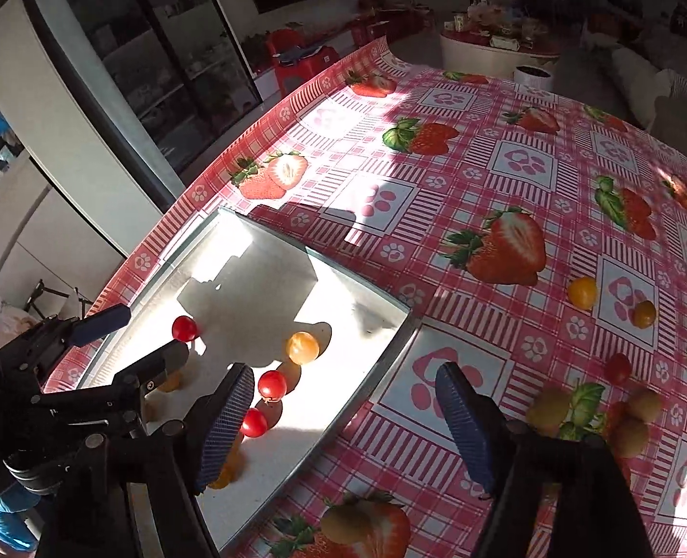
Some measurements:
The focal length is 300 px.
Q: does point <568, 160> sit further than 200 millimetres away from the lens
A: yep
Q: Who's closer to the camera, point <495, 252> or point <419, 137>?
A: Point <495, 252>, by the look of it.
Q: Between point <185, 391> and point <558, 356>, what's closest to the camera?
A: It's point <558, 356>.
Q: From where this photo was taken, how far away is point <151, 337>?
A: 231 millimetres from the camera.
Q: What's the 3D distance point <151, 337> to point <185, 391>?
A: Straight line: 72 millimetres.
